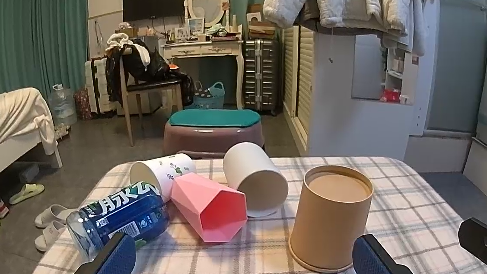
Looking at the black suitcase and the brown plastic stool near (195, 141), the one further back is the black suitcase.
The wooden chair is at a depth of 175.5 cm.
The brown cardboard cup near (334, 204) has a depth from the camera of 22.6 cm.
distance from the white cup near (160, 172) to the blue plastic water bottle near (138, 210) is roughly 8.1 cm
